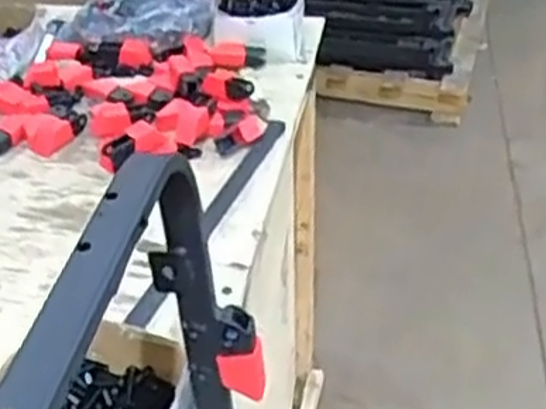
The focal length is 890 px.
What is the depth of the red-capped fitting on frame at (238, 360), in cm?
73.7
